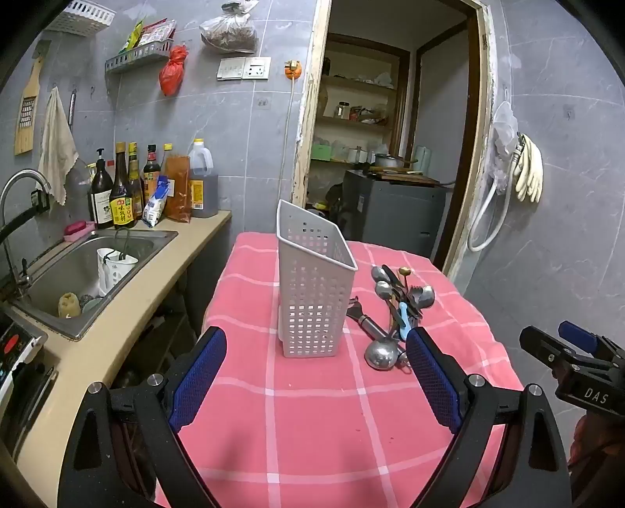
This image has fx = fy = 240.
depth separation pixel [416, 287] to pixel [322, 133]: 140 centimeters
measured depth of pixel [119, 283]: 33 centimeters
closest between pixel [444, 387] and pixel [253, 238]: Pixel [444, 387]
Euclidean distance pixel [444, 387] to pixel [120, 202]: 78 centimeters
viewer distance to pixel [371, 200]: 115 centimeters
pixel [322, 133] to pixel [416, 287] straight line: 183 centimeters
